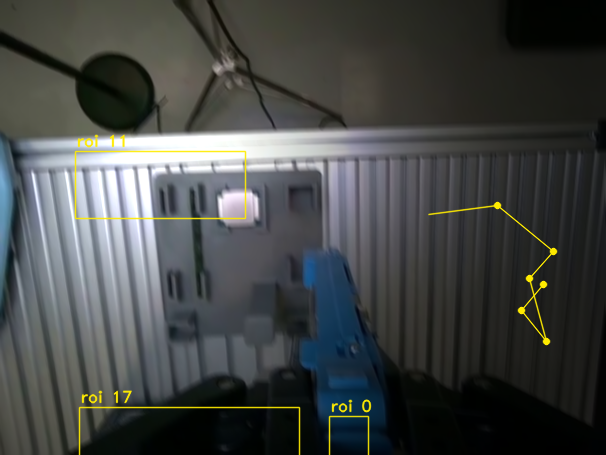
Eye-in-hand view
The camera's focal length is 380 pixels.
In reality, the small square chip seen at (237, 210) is 5.1 cm wide.
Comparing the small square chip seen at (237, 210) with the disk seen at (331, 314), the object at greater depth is the small square chip.
